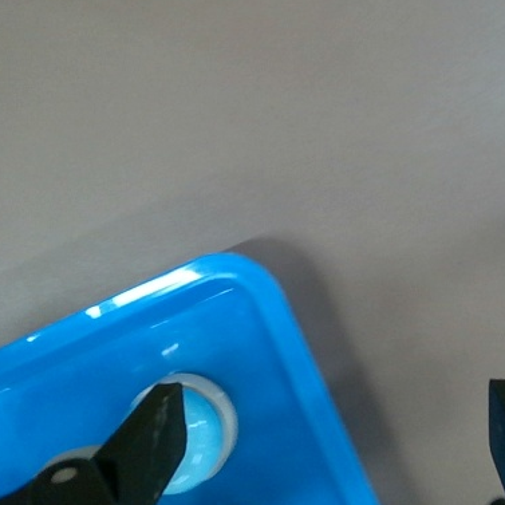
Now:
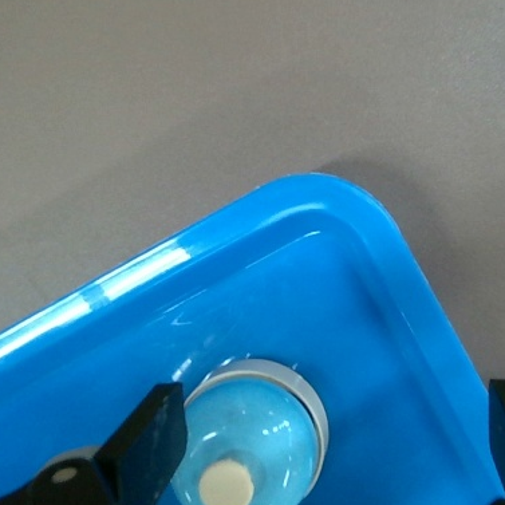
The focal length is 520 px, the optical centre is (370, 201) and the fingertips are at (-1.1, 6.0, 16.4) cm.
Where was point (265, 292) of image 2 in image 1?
[199, 327]
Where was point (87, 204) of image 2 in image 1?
[81, 253]
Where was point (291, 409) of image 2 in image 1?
[209, 411]
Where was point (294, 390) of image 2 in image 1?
[212, 398]
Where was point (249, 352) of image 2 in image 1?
[183, 368]
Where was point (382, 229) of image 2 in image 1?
[274, 297]
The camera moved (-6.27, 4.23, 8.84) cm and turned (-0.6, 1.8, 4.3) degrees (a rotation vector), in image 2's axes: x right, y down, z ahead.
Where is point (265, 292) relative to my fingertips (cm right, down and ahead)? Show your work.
Same point in image 1: (199, 327)
Lens distortion: small
Corrected for the turn = (199, 327) rotated by (0.6, -1.8, -4.3) degrees = (191, 336)
Parallax in x = 191 - 265 = -74 px
Pixels from centre = 191 - 370 = -179 px
Depth = (focal length * move right - pixels from centre * move ahead) / parallax = (520 * (-6.27) - (-179) * 8.84) / (-74) = (-3260.4 - (-1582.36)) / (-74) = -1678.04 / (-74) = 22.7 cm
Right of the camera = (x - centre x) * depth / focal length = (265 - 370) * 22.7 / 520 = -4.6 cm
Down from the camera = (y - centre y) * depth / focal length = (292 - 201) * 22.7 / 520 = 4.0 cm
From the fingertips = (right, down, depth) - fingertips = (-4.6, 4.0, 22.7) - (-1.1, 6.0, 16.4) = (-3.5, -2.0, 6.3) cm
Between the fingers? no
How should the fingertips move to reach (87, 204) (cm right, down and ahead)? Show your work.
Same point in image 1: (81, 253)
Lens distortion: small
Corrected for the turn = (81, 253) rotated by (0.6, -1.8, -4.3) degrees = (64, 271)
Parallax in y = 271 - 204 = 67 px
Pixels from centre = 271 - 201 = 70 px
Depth = (focal length * move down - pixels from centre * move ahead) / parallax = (520 * 4.23 - 70 * 8.84) / 67 = (2199.6 - 618.8) / 67 = 1580.8 / 67 = 23.6 cm
Right of the camera = (x - centre x) * depth / focal length = (87 - 370) * 23.6 / 520 = -12.8 cm
Down from the camera = (y - centre y) * depth / focal length = (204 - 201) * 23.6 / 520 = 0.1 cm
From the fingertips = (right, down, depth) - fingertips = (-12.8, 0.1, 23.6) - (-1.1, 6.0, 16.4) = (-11.7, -5.9, 7.2) cm
Between the fingers? no
